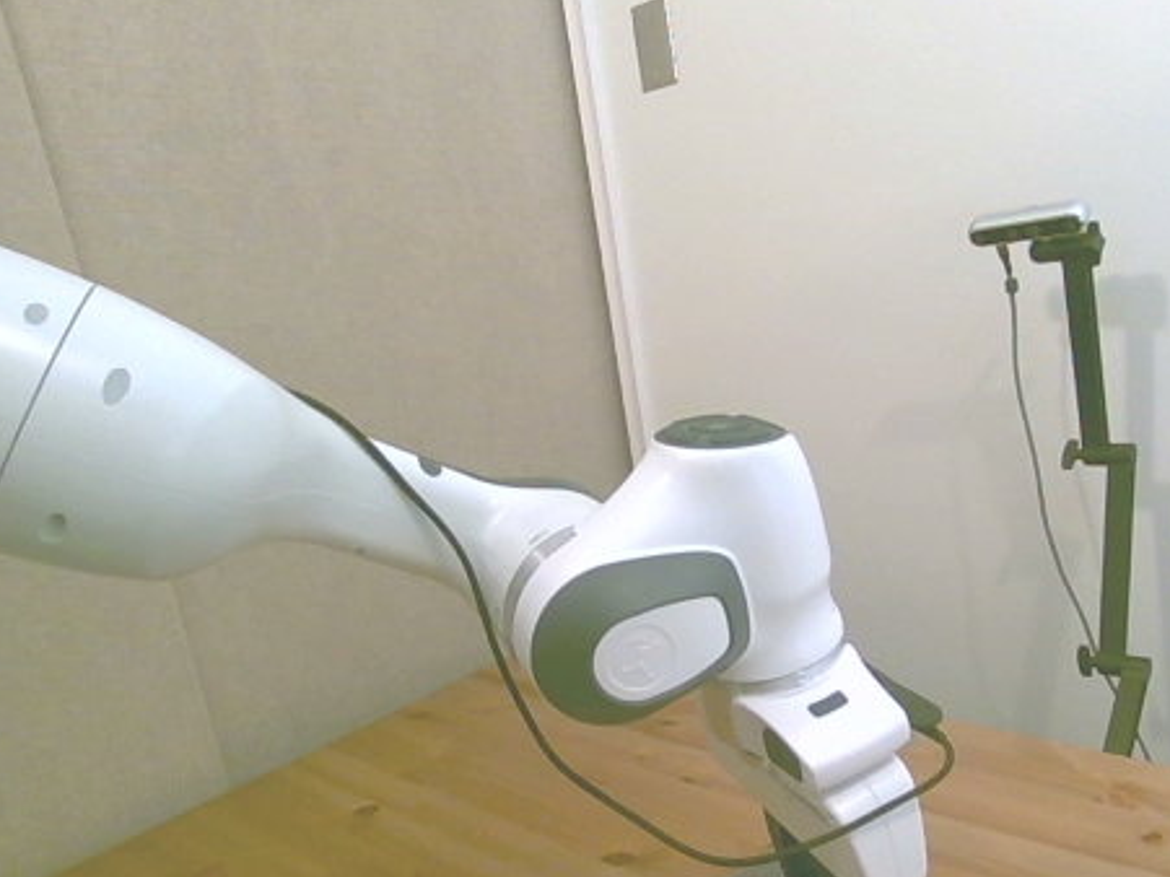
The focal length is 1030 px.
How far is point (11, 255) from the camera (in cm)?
37.5
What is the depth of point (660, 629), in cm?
48.0
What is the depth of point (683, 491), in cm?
49.6
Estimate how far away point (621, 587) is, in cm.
47.3
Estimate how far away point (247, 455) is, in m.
0.404
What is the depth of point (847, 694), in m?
0.539
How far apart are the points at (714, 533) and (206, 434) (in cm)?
22.6
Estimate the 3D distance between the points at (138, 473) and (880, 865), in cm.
37.9
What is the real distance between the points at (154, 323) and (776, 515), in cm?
28.0
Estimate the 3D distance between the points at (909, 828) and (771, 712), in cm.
9.1
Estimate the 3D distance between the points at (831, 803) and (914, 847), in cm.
5.2
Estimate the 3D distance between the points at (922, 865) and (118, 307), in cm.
44.4
